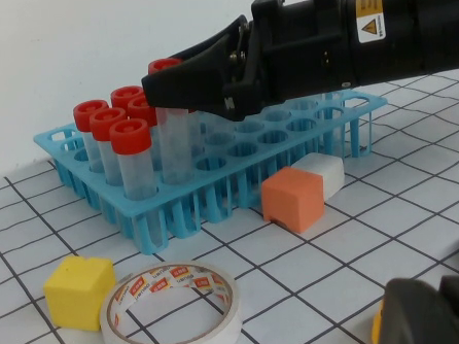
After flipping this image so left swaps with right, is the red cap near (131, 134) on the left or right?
right
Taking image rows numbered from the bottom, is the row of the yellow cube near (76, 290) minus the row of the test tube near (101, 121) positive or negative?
negative
